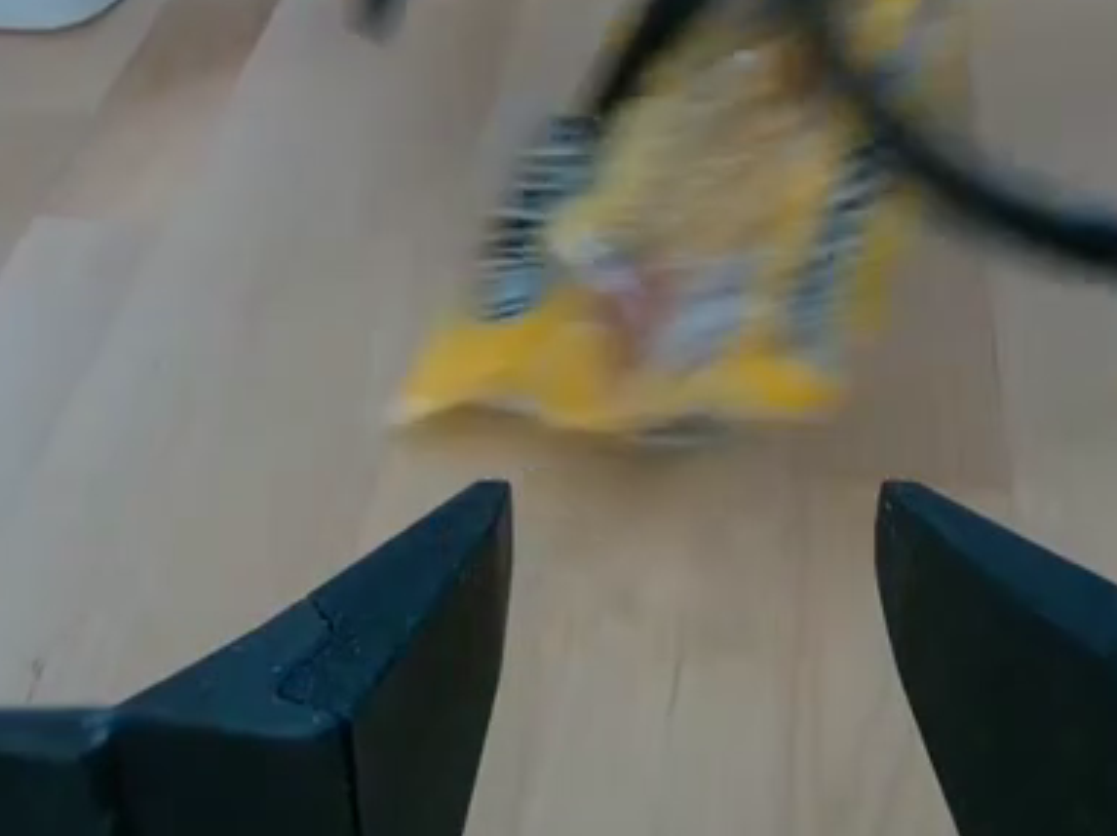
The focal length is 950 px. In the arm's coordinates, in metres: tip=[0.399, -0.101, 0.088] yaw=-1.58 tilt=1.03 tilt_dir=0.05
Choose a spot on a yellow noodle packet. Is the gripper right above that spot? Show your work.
Yellow noodle packet: pixel (682, 185)
Going straight down, the gripper lands at: (703, 751)
Offset right in the image ≈ 0.004 m
Offset up in the image ≈ 0.111 m
Image right, in the arm's axes = (cos(yaw), sin(yaw)) = (cos(-1.58), sin(-1.58)) = (-0.009, -1.000)
Image up, in the arm's axes = (-sin(yaw), cos(yaw)) = (1.000, -0.009)
Move = offset right · image right + offset up · image up = 0.004 · (-0.009, -1.000) + 0.111 · (1.000, -0.009) = (0.111, -0.005) m
Goal = tip + move = (0.399, -0.101) + (0.111, -0.005) = (0.510, -0.106) m
Length of the move = √(0.111² + (-0.005)²) = 0.111 m
Lined up (within 0.02 m)? 0.111 ≥ 0.02, so no
